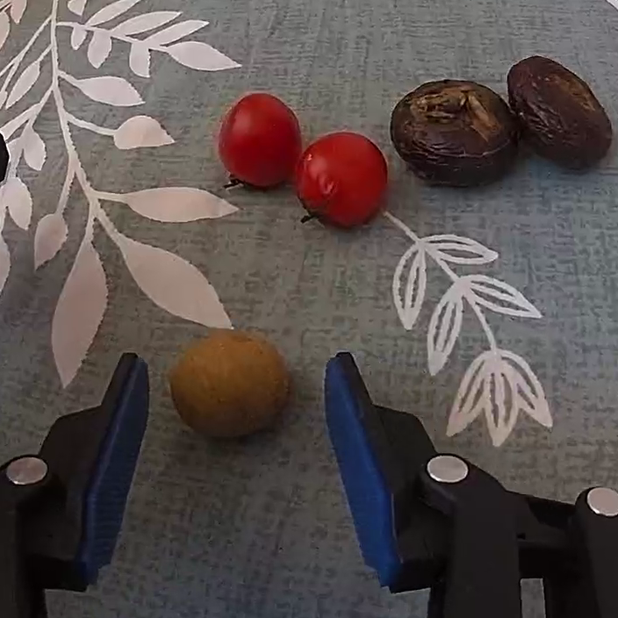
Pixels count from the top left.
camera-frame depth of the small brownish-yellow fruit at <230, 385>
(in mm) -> about 117 millimetres
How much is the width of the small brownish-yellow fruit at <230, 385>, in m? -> about 0.028 metres
